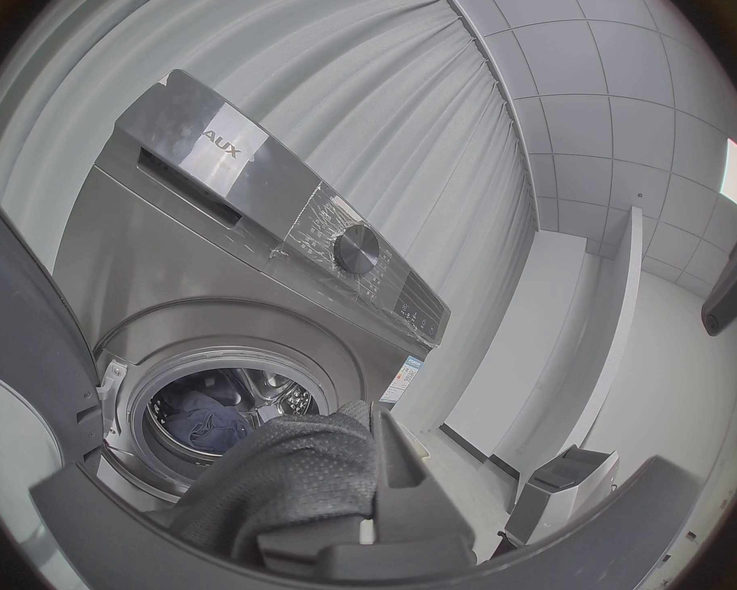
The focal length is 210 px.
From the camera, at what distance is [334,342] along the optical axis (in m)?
0.296

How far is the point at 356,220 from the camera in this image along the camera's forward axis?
0.257m

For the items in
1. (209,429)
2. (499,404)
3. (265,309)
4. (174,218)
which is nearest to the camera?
(174,218)

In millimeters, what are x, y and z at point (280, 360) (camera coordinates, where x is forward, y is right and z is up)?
(254, -115, -85)

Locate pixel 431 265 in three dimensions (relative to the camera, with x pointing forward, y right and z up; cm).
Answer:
(107.6, 33.1, 15.5)

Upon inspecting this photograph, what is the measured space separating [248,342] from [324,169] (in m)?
0.651

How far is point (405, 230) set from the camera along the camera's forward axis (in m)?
0.944

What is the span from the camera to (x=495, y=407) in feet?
6.359

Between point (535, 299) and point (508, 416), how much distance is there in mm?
1399

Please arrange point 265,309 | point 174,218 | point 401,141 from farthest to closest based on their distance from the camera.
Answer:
point 401,141 > point 265,309 > point 174,218

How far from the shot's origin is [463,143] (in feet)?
3.431

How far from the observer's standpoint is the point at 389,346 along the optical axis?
1.171ft

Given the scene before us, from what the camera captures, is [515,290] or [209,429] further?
[515,290]

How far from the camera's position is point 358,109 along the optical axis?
2.136 ft

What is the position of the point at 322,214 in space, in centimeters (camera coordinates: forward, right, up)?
(22.5, -5.2, 9.1)

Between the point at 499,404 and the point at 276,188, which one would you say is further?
the point at 499,404

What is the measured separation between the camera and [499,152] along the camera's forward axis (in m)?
1.345

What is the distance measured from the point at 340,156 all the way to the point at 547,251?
3.024 metres

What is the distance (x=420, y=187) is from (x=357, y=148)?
1.224 ft

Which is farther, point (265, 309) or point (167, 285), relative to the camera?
point (265, 309)

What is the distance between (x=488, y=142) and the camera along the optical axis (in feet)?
3.990

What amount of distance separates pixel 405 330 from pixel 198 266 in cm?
31.2

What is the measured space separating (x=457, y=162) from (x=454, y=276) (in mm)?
677
